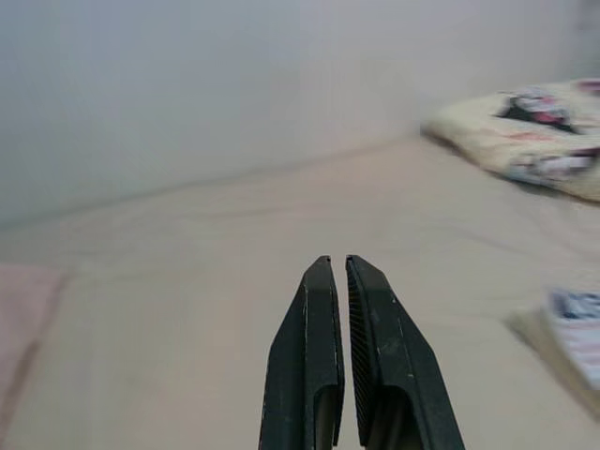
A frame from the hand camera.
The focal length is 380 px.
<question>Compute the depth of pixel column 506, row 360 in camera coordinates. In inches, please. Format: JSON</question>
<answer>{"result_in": 19.5}</answer>
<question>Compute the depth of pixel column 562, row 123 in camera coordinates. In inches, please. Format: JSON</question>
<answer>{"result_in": 38.1}</answer>
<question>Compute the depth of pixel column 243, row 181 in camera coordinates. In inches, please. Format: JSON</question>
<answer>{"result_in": 37.7}</answer>
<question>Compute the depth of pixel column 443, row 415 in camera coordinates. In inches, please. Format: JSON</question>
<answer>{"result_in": 2.5}</answer>
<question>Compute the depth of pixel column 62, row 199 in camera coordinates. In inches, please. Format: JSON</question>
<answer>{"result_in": 34.9}</answer>
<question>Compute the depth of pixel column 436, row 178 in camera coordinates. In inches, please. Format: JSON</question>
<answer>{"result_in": 35.2}</answer>
